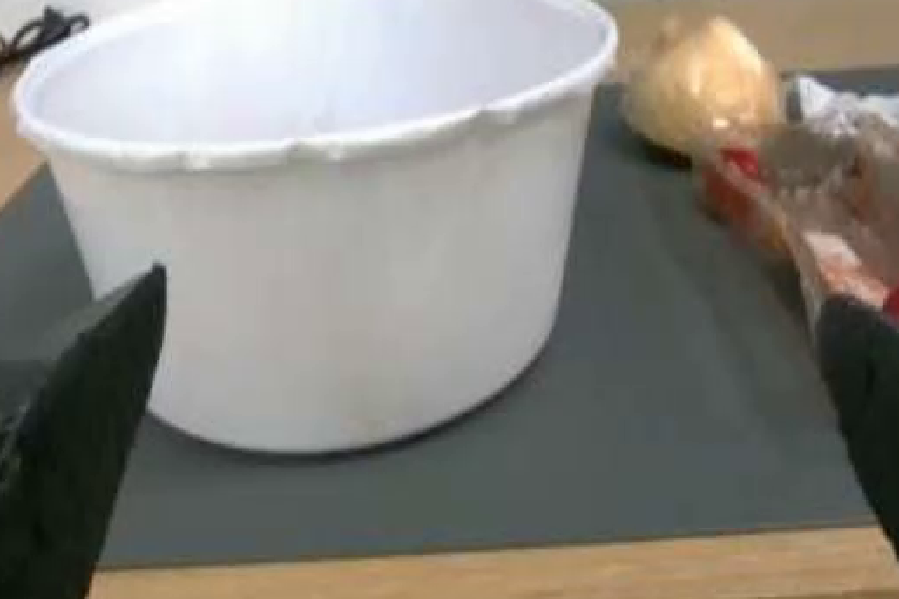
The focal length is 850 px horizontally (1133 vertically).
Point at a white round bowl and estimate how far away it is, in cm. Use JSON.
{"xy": [338, 155], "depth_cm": 24.7}
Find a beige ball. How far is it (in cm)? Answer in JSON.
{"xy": [704, 89], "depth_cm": 45.8}
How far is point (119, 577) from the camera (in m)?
0.279
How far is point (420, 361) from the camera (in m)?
0.296
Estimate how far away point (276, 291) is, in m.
0.273
